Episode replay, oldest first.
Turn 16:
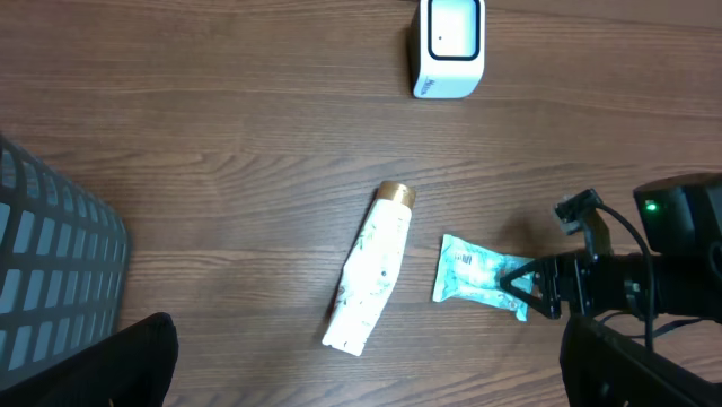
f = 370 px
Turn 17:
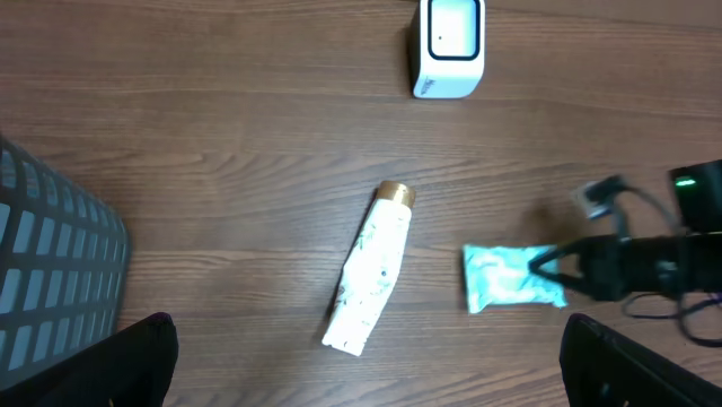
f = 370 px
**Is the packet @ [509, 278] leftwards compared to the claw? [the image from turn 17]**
No.

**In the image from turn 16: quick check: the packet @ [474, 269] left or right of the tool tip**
right

